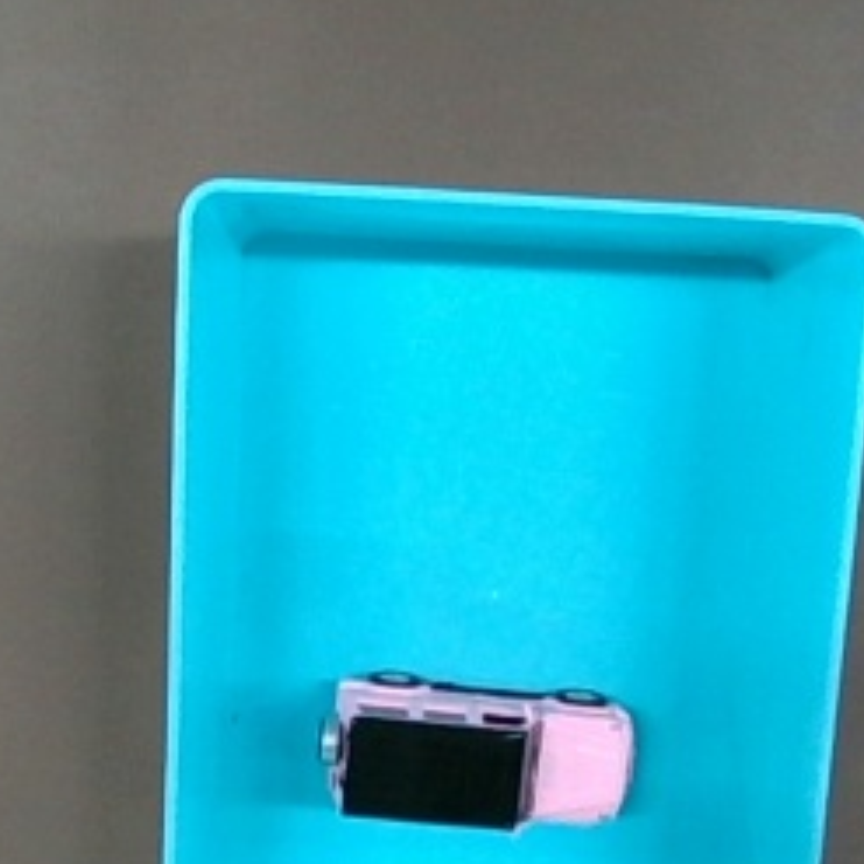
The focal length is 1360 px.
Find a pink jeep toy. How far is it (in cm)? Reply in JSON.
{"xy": [421, 750], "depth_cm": 53.3}
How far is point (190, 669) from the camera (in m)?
0.508
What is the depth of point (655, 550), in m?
0.572
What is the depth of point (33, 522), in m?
0.571
